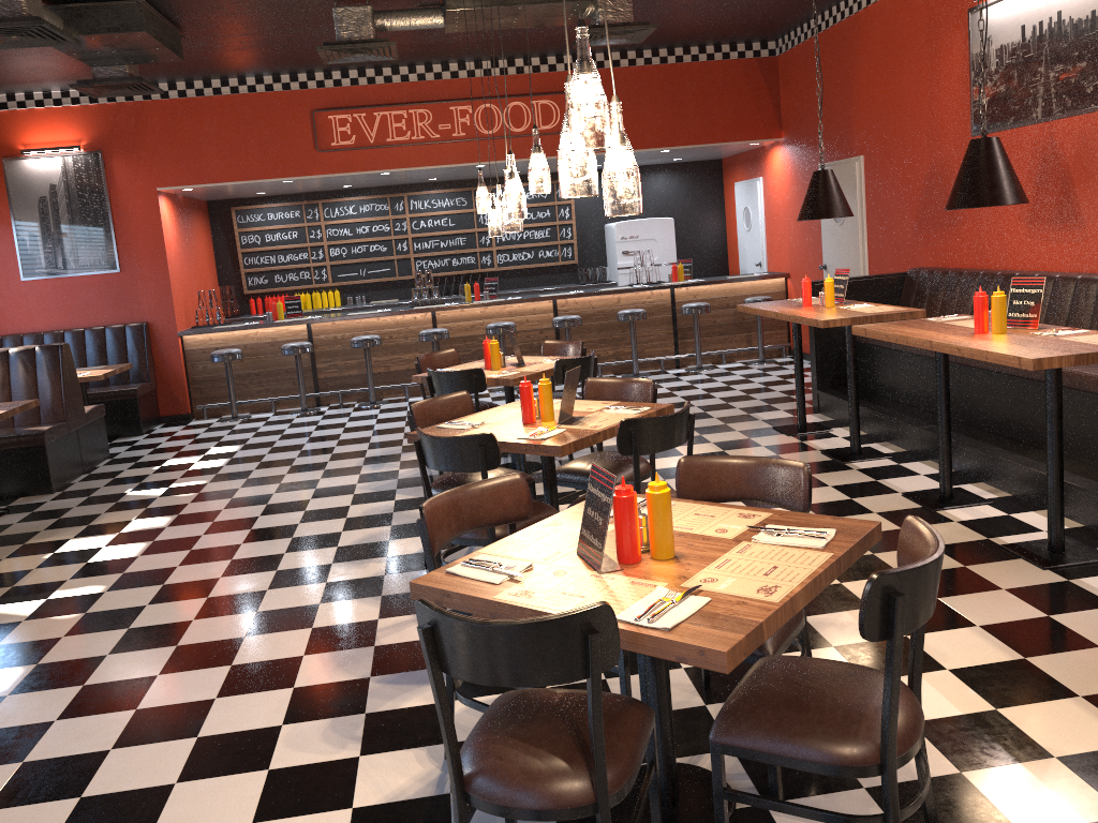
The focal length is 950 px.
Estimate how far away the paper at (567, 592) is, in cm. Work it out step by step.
Edges: (510, 584), (649, 593)
True span ≈ 35.3 cm
Apparent span = √((649 - 510)² + (593 - 584)²) = 139 px
Depth = focal length × true span / apparent span = 950 × 35.3 / 139 = 241.3 cm
